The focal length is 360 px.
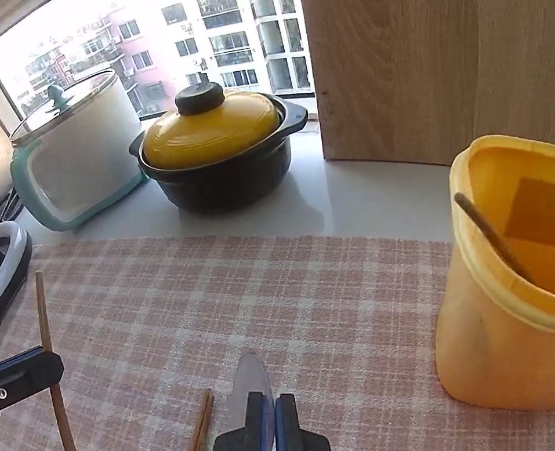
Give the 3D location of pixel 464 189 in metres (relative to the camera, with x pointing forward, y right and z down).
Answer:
(0.143, 0.082, -0.020)

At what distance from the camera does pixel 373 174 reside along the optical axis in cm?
38.8

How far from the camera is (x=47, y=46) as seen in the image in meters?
0.53

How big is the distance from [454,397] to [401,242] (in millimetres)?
147

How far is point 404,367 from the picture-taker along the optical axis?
226 mm

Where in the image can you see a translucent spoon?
(251, 379)

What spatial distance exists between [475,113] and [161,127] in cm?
33.3

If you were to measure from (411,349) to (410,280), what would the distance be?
0.06 metres

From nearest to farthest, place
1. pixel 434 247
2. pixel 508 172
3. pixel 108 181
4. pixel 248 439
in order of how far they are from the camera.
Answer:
pixel 248 439
pixel 508 172
pixel 434 247
pixel 108 181

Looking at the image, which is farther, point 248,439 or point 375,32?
point 375,32

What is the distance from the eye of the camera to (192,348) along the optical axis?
267 mm

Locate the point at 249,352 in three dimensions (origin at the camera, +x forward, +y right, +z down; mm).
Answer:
(256, -21, 95)

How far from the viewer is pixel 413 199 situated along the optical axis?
0.35 metres

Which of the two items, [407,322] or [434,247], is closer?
[407,322]

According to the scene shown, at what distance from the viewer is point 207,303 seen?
0.30 metres

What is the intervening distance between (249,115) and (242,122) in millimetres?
13

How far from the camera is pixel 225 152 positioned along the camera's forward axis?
32.6cm

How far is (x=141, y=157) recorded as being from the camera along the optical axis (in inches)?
14.24

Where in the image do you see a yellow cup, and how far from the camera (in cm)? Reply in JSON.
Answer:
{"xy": [534, 347], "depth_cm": 11.7}
